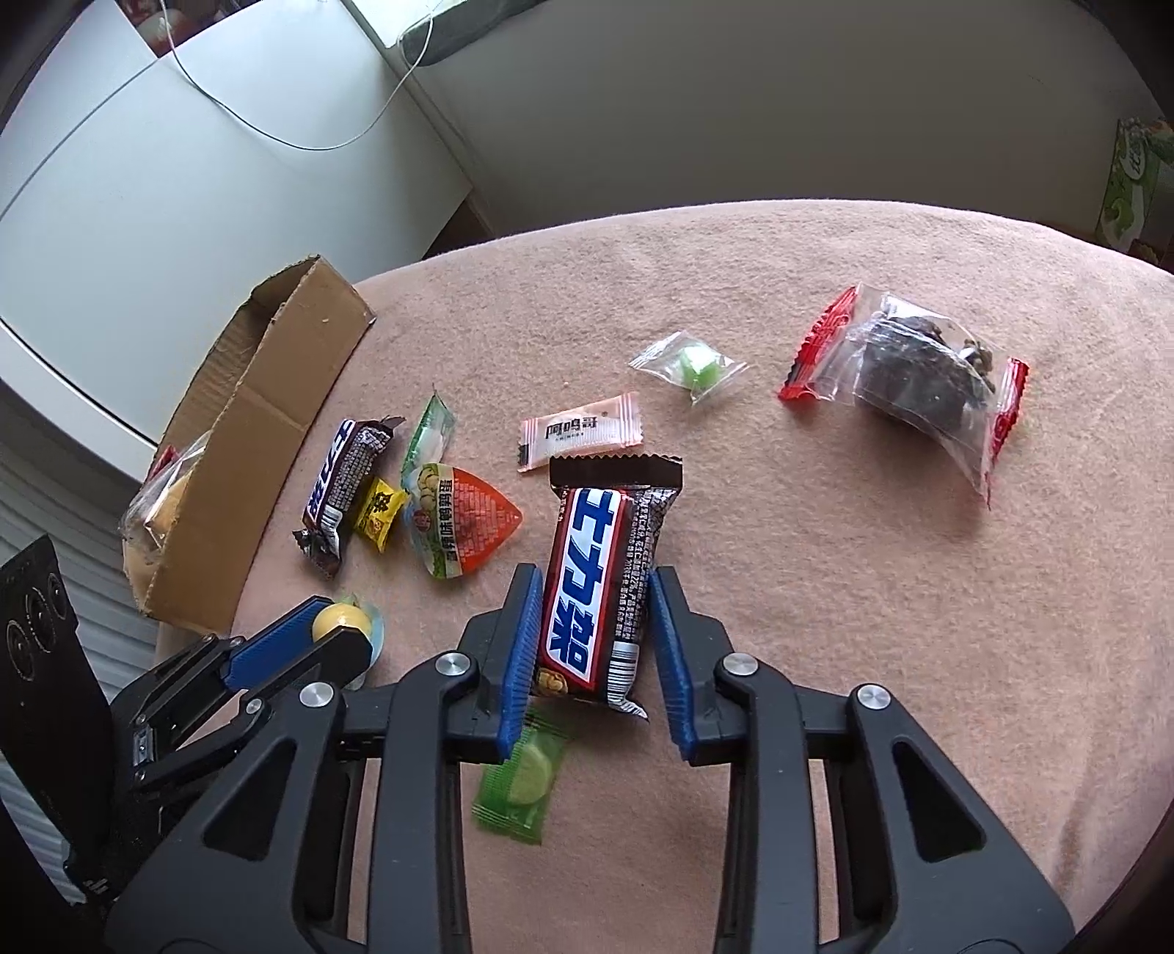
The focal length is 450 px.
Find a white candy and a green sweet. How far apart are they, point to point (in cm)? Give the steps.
White candy: at (580, 433), depth: about 16.2 cm
Green sweet: at (693, 367), depth: about 14.8 cm
Gap in the image plane: about 4.4 cm
Depth gap = 16.2 - 14.8 = 1.4 cm
Total distance = sqrt(gap in the image plane^2 + depth gap^2) = sqrt(4.4^2 + 1.4^2) = 4.6 cm
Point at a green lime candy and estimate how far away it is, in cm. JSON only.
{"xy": [517, 776], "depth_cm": 11.1}
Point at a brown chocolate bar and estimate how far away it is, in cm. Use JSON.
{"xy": [597, 579], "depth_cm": 11.5}
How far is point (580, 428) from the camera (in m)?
0.16
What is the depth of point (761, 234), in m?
0.18
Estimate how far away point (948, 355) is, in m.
0.10
